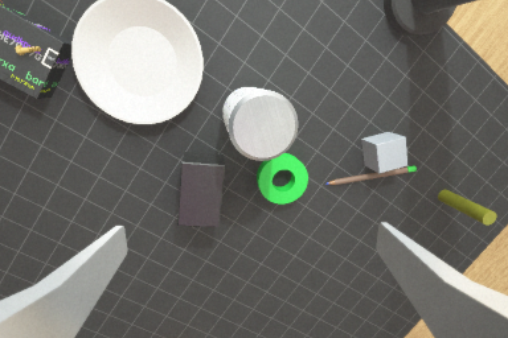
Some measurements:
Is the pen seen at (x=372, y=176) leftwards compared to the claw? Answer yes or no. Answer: no
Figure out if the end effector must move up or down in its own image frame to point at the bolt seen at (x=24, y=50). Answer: up
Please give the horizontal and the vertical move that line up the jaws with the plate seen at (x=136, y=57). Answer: 134 millimetres to the left, 87 millimetres up
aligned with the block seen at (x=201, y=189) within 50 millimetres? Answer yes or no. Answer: no
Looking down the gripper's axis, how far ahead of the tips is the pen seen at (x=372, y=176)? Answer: 303 millimetres
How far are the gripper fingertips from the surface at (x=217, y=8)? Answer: 317 millimetres
